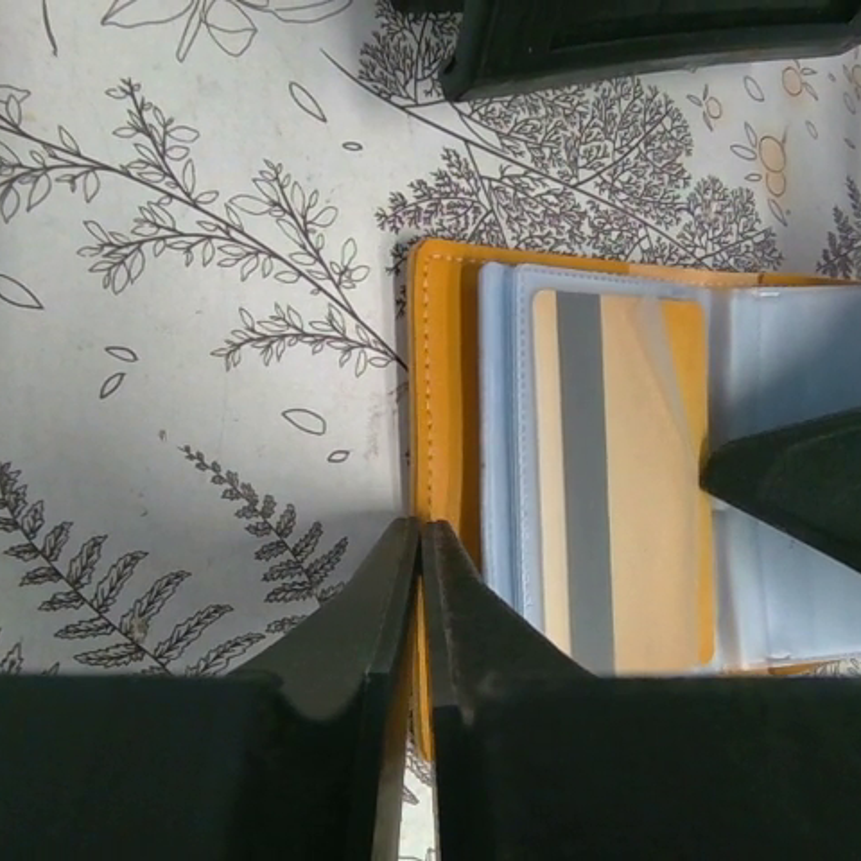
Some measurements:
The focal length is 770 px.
If the gripper is at the image centre, which way, left or right, must it move in the image to get away from the tan card located at 619,474?
Answer:
left
Looking at a transparency of this image from its reverse side, is the tan card located at 619,474 to the right or left?
Answer:
left
